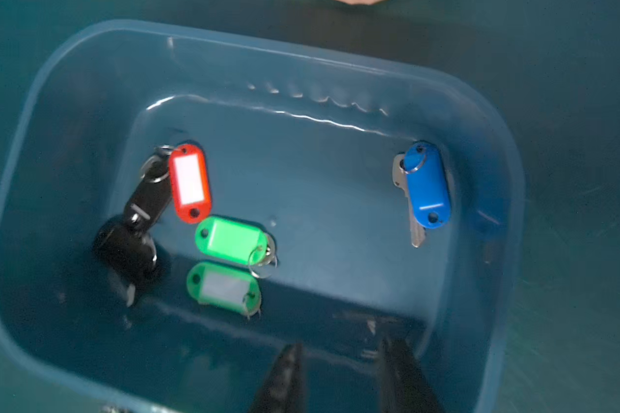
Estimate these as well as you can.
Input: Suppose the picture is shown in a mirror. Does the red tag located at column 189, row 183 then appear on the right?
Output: yes
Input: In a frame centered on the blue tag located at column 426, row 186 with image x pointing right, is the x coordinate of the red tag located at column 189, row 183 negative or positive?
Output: negative
